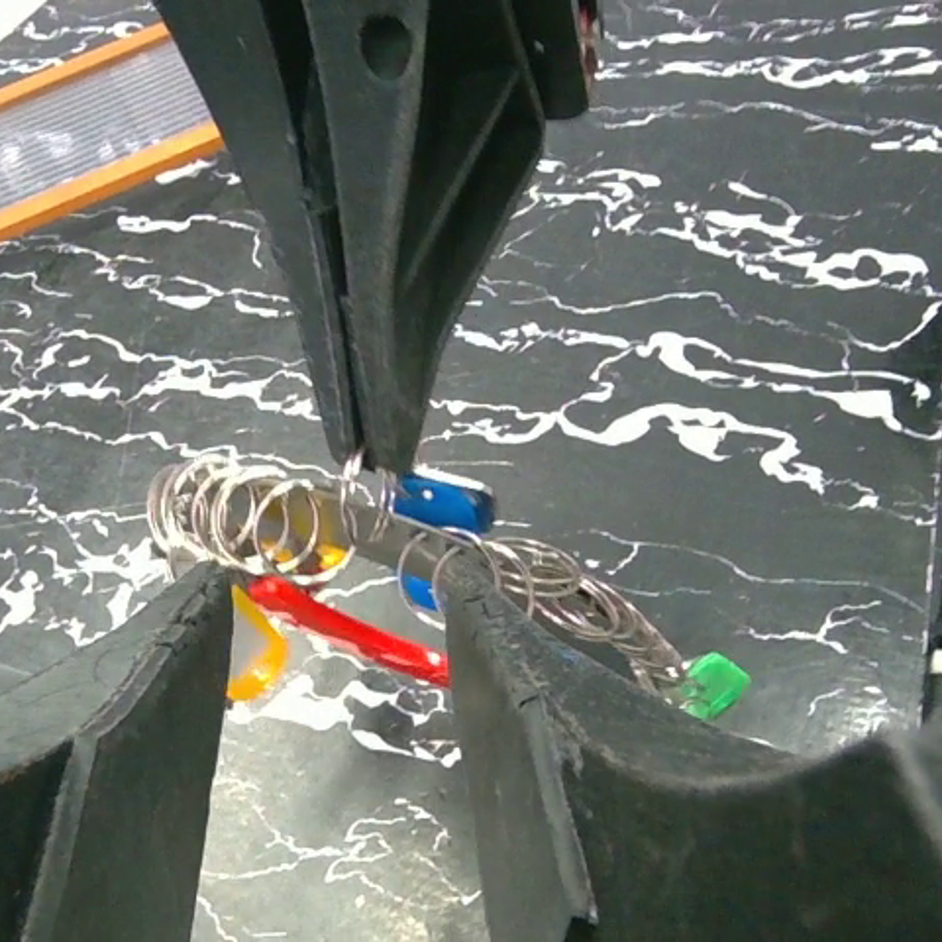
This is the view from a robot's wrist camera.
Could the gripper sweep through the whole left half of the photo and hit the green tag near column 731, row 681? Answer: no
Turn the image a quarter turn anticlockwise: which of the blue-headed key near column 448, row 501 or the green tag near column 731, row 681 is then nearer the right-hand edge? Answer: the green tag
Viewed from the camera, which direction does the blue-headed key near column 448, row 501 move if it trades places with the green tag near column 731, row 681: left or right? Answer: right
